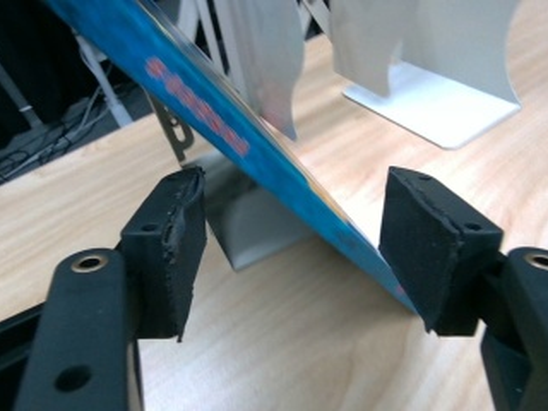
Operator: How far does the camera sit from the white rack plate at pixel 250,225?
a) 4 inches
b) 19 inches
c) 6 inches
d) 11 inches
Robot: d)
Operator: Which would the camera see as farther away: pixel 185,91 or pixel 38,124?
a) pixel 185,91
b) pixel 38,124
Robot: b)
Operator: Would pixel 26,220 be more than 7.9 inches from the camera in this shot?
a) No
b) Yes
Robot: b)
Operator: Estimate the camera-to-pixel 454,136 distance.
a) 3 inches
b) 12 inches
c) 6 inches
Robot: b)
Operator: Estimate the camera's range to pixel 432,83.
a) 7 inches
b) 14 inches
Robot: b)
